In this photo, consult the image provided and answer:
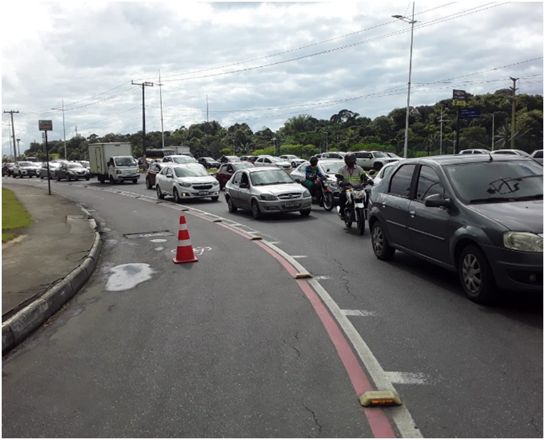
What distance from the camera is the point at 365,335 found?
538 centimetres

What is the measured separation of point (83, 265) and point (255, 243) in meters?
3.91

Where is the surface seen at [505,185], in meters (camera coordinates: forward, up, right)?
(6.95, 0.46, 3.11)

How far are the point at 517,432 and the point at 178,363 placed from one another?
2.82m

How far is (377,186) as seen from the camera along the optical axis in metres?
9.30

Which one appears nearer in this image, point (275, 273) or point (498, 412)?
point (498, 412)

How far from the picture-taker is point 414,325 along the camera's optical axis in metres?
5.65

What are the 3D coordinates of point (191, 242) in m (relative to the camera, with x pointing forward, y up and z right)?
(11.91, -0.51, -1.86)

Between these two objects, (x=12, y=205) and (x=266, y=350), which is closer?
(x=266, y=350)

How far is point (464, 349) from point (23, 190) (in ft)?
108

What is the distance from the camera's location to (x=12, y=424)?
12.4 ft

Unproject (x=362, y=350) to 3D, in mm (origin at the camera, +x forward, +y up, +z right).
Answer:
(4953, -1239, 860)

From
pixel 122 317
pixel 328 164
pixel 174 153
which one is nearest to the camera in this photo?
pixel 122 317

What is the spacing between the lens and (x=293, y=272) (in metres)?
8.49

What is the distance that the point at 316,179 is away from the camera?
59.2ft

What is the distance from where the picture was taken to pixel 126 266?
9.67 meters

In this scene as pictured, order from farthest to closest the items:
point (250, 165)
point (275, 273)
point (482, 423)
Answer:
point (250, 165) > point (275, 273) > point (482, 423)

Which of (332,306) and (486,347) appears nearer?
(486,347)

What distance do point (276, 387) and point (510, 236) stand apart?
3232 mm

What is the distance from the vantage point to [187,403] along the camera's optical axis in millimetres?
3967

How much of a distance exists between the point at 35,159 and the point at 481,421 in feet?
272

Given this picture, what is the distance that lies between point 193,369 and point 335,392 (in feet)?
4.33

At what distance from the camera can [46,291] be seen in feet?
23.1
